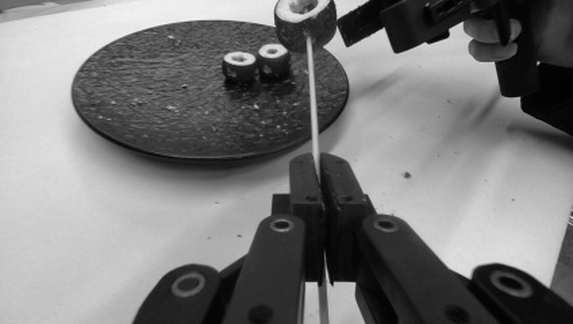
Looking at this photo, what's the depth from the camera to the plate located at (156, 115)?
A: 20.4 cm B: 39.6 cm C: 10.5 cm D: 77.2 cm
A
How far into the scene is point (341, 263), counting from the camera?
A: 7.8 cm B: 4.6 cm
A
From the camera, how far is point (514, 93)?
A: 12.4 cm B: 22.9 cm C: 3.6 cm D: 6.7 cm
B
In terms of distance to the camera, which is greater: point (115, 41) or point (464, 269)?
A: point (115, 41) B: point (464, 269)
A
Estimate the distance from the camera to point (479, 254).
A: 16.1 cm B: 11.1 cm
A
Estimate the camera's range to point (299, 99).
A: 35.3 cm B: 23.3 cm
B
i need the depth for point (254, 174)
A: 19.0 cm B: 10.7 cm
A
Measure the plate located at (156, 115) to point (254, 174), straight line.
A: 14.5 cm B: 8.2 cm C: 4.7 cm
B
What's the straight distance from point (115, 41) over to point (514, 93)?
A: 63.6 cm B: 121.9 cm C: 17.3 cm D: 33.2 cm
D
